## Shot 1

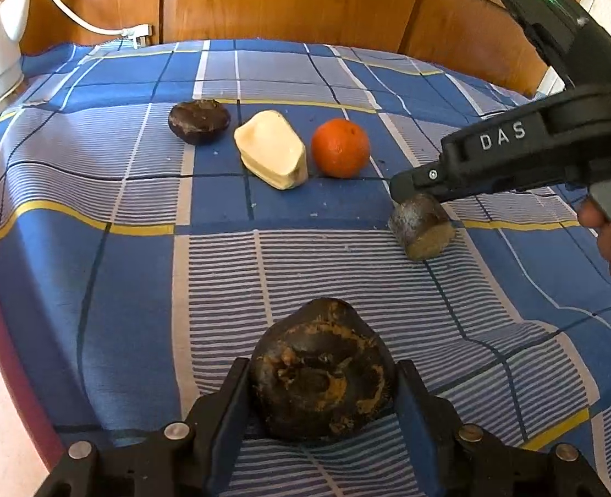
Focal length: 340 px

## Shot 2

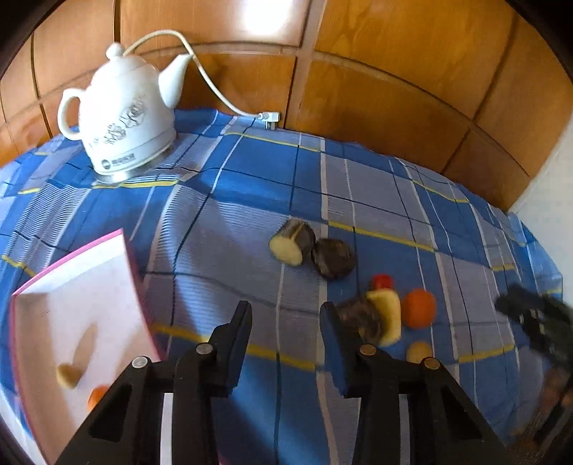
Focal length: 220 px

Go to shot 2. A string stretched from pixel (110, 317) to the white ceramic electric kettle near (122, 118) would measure 23 centimeters.
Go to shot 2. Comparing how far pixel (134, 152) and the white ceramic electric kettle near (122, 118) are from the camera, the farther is pixel (134, 152).
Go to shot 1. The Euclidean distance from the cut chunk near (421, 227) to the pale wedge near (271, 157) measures 9 centimeters.
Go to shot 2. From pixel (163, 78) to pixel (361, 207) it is 32 centimeters.
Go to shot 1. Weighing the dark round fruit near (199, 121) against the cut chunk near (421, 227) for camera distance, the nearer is the cut chunk.
